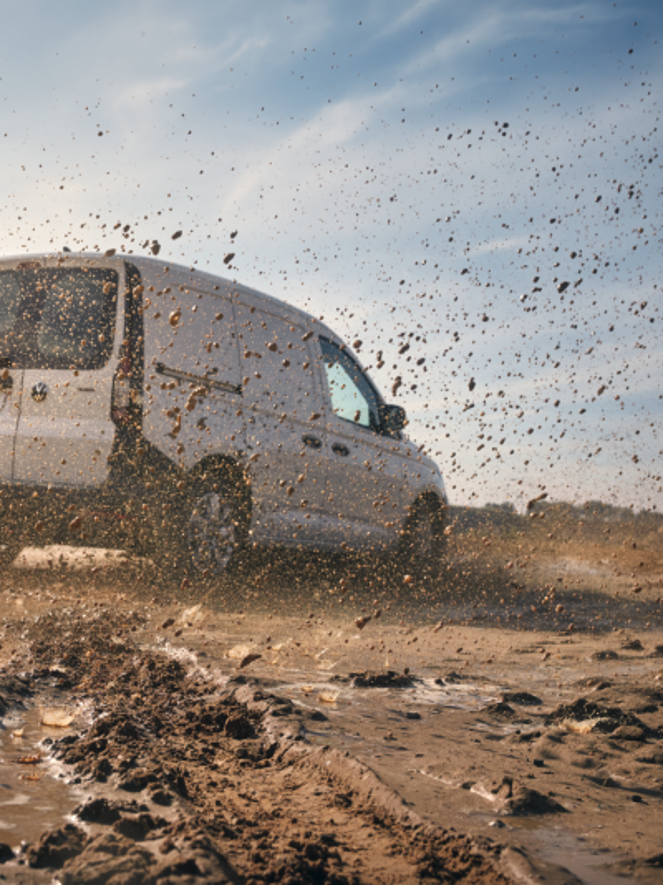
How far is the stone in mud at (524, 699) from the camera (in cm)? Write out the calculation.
Edges: (501, 696), (542, 700)
True span ≈ 19.4 cm
Apparent span = √((542 - 501)² + (700 - 696)²) = 41 px
Focal length ≈ 840 px
Depth = focal length · true span / apparent span = 840 · 19.4 / 41 = 397.5 cm
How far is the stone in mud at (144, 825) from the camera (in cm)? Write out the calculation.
Edges: (115, 831), (167, 822)
True span ≈ 12.3 cm
Apparent span = √((167 - 115)² + (831 - 822)²) = 53 px
Depth = focal length · true span / apparent span = 840 · 12.3 / 53 = 194.9 cm
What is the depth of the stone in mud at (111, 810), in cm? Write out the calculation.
Edges: (78, 806), (148, 811)
True span ≈ 17.6 cm
Apparent span = √((148 - 78)² + (811 - 806)²) = 70 px
Depth = focal length · true span / apparent span = 840 · 17.6 / 70 = 211.2 cm
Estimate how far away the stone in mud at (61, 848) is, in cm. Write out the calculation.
Edges: (30, 866), (80, 828)
True span ≈ 13.9 cm
Apparent span = √((80 - 30)² + (866 - 828)²) = 63 px
Depth = focal length · true span / apparent span = 840 · 13.9 / 63 = 185.3 cm
